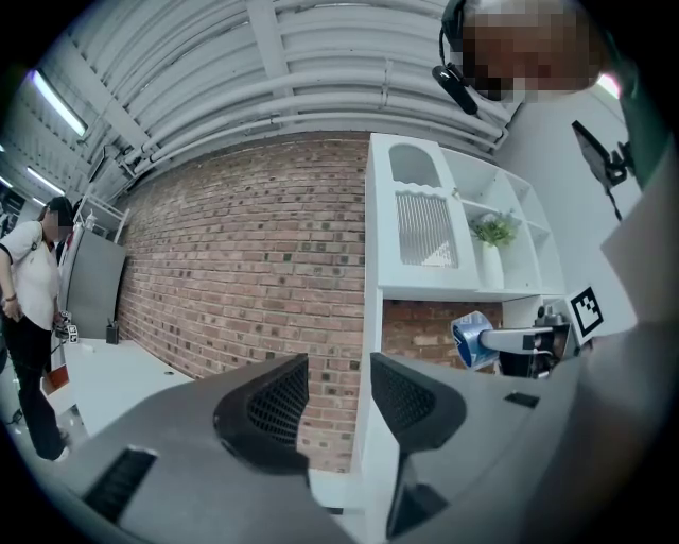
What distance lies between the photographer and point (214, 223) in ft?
2.785

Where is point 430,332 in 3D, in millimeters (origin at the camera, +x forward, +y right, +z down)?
(653, 416, 268)

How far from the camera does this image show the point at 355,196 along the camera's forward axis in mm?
846

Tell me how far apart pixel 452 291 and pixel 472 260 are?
0.371 ft

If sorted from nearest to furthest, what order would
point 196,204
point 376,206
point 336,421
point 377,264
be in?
point 377,264
point 376,206
point 336,421
point 196,204

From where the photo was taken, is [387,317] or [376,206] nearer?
[376,206]

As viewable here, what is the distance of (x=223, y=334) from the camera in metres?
0.682

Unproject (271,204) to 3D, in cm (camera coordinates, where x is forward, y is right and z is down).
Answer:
(85.6, -40.0, -40.6)

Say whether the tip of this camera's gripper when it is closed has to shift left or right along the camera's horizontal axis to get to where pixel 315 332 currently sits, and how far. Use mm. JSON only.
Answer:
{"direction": "left", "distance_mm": 112}

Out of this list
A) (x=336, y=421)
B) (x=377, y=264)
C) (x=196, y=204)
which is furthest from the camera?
(x=196, y=204)

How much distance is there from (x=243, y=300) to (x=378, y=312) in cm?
66.5

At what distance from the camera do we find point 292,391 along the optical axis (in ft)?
0.292

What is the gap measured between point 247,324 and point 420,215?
0.846 metres

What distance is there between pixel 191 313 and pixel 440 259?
1.202m

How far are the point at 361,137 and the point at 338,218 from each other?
2.616 feet

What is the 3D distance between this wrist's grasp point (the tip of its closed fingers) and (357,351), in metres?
0.614

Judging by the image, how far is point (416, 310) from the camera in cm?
68.0

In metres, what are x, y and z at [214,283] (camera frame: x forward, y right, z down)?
(0.750, -0.683, 0.052)

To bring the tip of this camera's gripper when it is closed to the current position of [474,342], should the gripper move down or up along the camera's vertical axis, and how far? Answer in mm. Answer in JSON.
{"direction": "down", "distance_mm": 48}

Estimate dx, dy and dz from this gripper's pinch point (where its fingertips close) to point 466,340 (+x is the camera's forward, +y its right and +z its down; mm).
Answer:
(82, 181, 46)

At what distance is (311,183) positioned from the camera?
2.900 ft

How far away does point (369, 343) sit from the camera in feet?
1.458

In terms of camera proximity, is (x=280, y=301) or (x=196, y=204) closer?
(x=280, y=301)

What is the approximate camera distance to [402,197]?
460mm

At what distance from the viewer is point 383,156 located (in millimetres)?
505

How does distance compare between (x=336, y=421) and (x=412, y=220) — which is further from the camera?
(x=336, y=421)

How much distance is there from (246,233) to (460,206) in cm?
100.2
